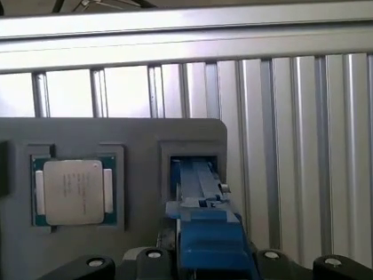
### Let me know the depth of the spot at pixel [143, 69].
0.245 m.

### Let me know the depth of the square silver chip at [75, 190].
0.226 m.

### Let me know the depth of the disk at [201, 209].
0.133 m.

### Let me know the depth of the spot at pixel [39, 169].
0.226 m.

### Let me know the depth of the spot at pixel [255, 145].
0.260 m.

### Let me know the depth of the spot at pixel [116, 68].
0.243 m.

